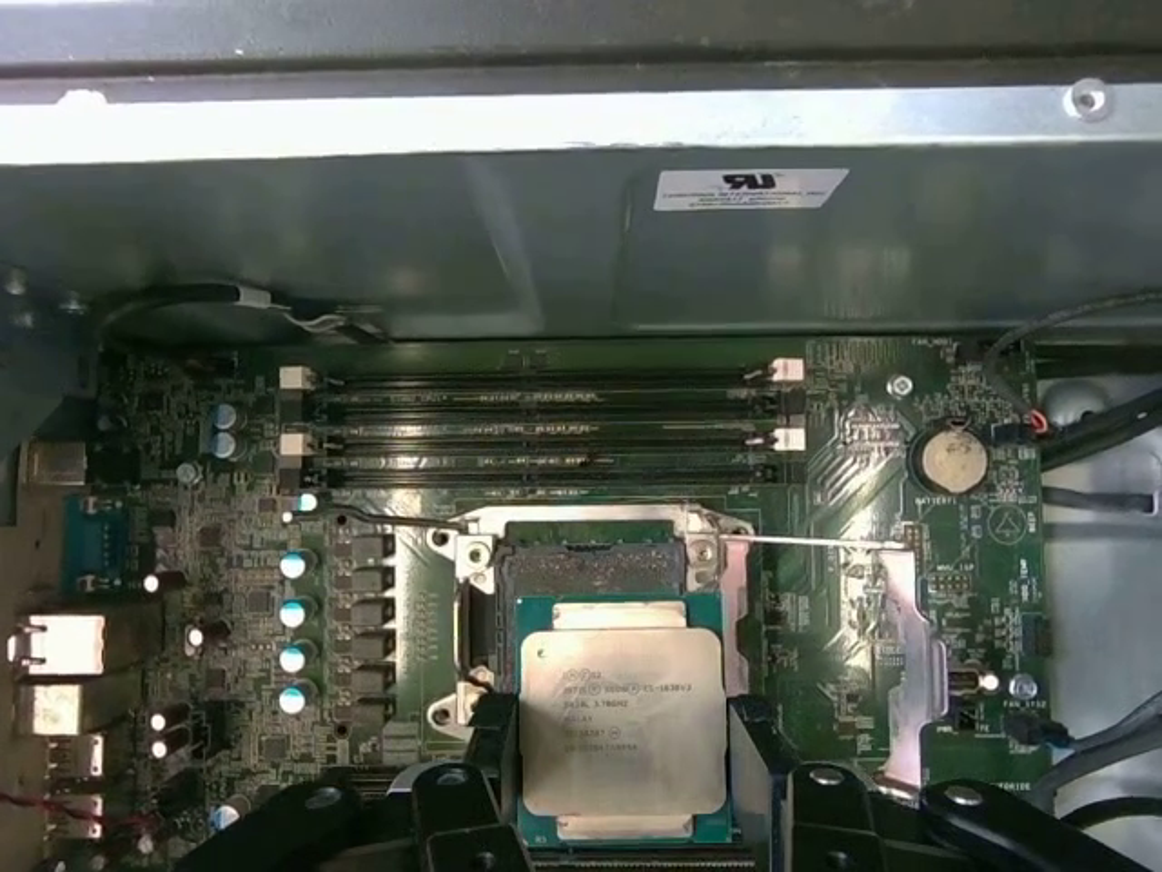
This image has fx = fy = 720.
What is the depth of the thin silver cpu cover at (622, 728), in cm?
15.0
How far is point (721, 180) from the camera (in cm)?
11.8
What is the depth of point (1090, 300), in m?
0.20
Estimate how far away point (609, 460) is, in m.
0.23
